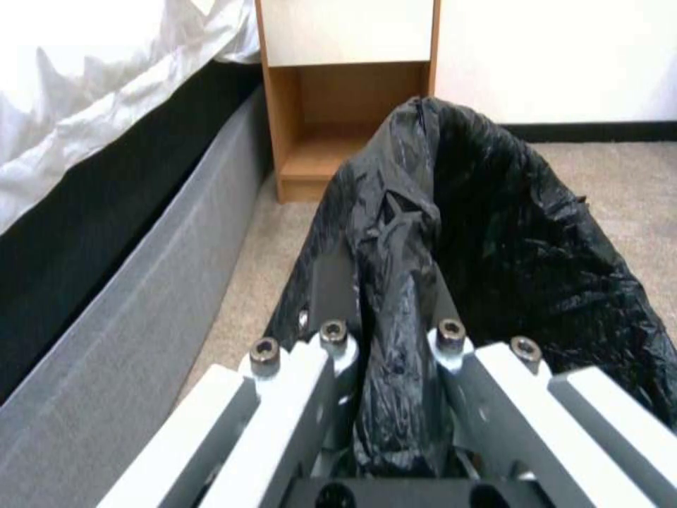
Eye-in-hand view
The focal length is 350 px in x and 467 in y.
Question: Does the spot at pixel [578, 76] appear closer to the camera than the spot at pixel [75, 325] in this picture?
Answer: no

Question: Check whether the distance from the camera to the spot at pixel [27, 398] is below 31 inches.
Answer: yes

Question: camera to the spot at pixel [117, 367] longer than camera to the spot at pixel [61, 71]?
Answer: yes

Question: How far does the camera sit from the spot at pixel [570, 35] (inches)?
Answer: Estimated at 38 inches.

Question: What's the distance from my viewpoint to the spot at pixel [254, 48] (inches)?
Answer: The depth is 32 inches.

